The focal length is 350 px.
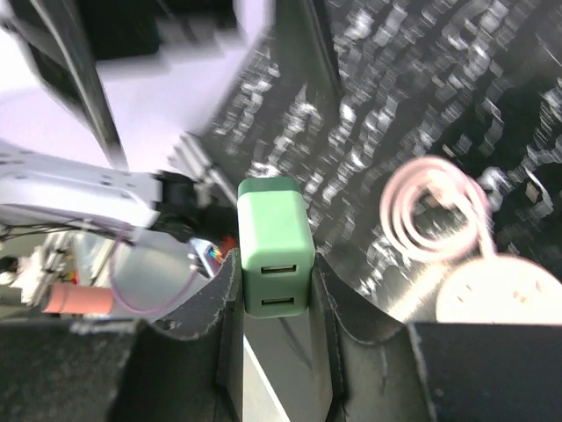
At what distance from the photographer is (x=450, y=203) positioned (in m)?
0.348

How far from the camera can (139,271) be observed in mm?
778

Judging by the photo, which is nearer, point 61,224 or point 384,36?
point 384,36

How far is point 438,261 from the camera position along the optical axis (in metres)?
0.345

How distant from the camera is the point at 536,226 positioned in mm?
297

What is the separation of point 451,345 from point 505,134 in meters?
0.370

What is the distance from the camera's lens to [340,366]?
61mm

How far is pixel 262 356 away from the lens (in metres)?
0.467

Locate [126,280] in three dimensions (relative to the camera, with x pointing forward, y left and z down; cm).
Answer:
(81.4, 37.7, 15.5)

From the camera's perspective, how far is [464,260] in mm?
329

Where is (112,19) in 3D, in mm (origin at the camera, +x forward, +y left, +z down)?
(162, 82, -93)

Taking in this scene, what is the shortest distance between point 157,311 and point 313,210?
0.407 m

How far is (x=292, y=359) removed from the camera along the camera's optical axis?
433 mm

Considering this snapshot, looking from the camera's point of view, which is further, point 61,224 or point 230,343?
point 61,224

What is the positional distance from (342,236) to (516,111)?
0.225 metres

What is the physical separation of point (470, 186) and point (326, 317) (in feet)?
0.983

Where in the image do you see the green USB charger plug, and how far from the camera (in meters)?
(274, 230), 0.123 meters

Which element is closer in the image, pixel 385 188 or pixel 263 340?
pixel 385 188
